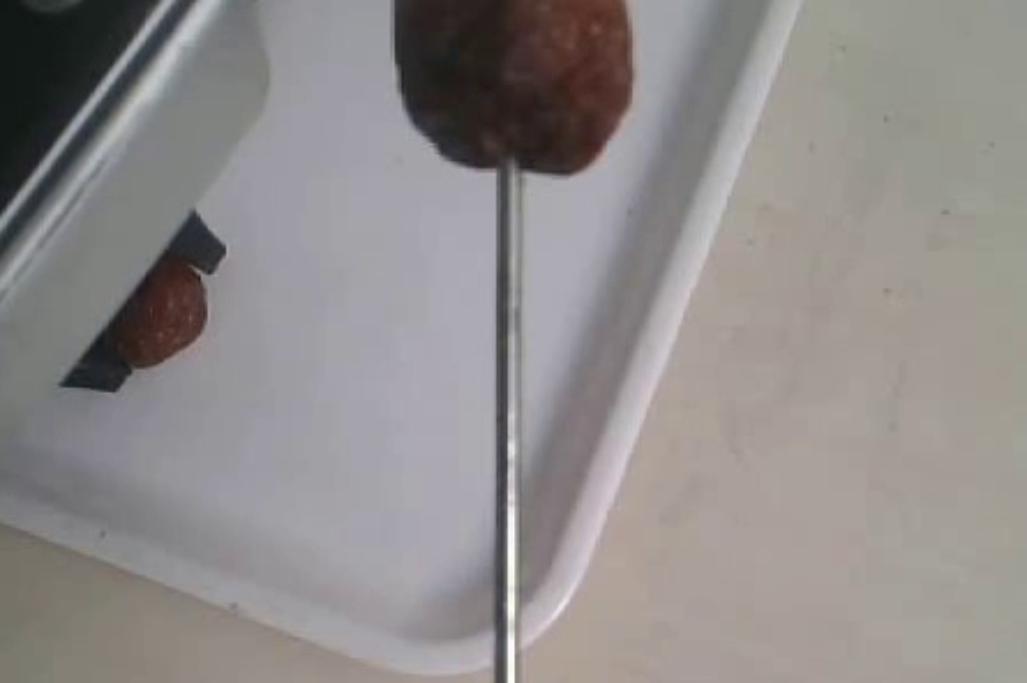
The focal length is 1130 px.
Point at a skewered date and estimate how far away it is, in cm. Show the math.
Position in the image: (508, 74)
Edge pixels: (402, 84), (631, 84)
Apparent size = 631 - 402 = 229 px
Real size ≈ 2.1 cm
Depth = focal length · real size / apparent size = 1130 · 2.1 / 229 = 10.4 cm
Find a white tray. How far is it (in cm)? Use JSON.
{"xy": [294, 476], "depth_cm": 23.8}
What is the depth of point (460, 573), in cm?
22.9
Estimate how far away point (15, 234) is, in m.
0.110
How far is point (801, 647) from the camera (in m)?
0.219
